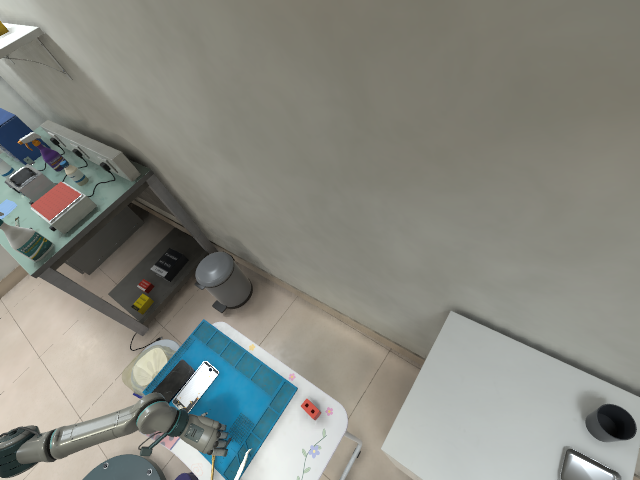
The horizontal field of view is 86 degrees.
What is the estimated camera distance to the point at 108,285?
2.385 meters

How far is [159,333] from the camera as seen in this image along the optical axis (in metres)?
2.058

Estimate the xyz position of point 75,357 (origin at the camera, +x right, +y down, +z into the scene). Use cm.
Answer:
(-148.8, 71.5, 209.6)

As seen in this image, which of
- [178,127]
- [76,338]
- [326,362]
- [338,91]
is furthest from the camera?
[76,338]

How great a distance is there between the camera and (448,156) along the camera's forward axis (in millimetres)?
598

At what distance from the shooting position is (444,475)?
0.789 metres

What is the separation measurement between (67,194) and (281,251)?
1.035 m

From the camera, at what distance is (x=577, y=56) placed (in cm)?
38.6

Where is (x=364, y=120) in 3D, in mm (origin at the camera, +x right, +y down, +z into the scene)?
(84, -225, 649)

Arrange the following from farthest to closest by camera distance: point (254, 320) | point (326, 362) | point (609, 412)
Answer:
point (254, 320) → point (326, 362) → point (609, 412)

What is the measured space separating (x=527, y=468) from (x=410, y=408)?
268mm

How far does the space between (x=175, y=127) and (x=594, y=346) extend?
52.79 inches

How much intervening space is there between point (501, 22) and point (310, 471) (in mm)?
1039

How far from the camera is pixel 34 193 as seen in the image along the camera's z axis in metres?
1.694

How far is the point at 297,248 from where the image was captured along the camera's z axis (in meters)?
1.406

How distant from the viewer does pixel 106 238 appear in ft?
8.168

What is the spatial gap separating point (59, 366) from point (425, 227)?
2.368 meters

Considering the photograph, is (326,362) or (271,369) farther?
(326,362)

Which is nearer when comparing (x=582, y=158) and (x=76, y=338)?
(x=582, y=158)

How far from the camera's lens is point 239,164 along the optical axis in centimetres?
111.5

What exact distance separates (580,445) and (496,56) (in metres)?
0.843

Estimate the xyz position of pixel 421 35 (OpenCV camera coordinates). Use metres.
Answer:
(0.138, -0.278, 0.468)

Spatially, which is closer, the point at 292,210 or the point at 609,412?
the point at 609,412
